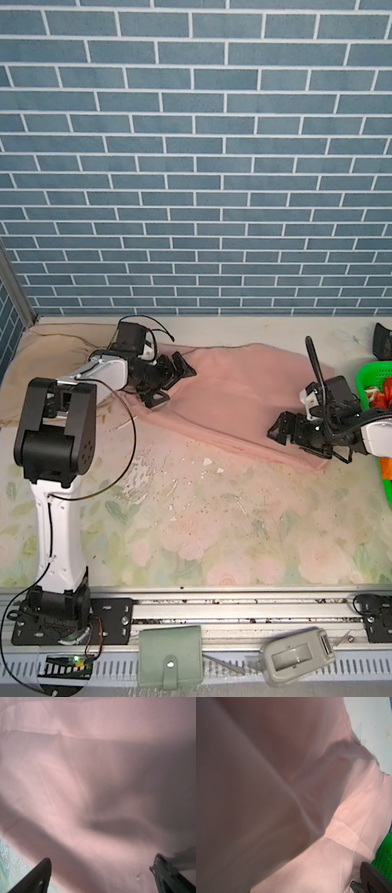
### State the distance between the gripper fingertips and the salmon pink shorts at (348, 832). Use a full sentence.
Distance from the claw tips to the salmon pink shorts at (348, 832) is estimated at 0.099 meters.

